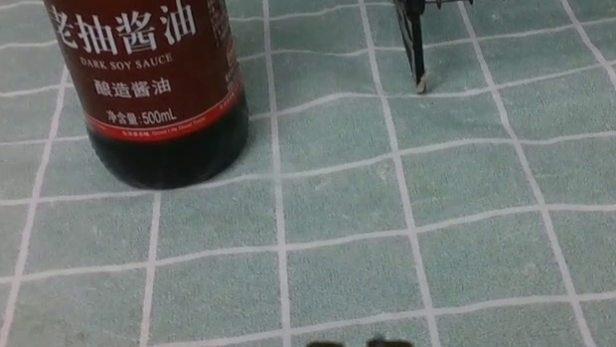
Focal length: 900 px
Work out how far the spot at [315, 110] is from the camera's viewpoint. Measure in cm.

Roughly 37.0 cm.

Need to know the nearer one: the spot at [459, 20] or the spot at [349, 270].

The spot at [349, 270].

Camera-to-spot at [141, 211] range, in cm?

Roughly 33.3 cm.

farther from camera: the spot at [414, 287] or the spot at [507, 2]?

The spot at [507, 2].

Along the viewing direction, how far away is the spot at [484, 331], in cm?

Roughly 27.4 cm.

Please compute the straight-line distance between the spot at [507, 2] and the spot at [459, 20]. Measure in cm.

Roughly 2.7 cm.

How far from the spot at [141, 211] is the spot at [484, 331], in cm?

Roughly 13.5 cm.

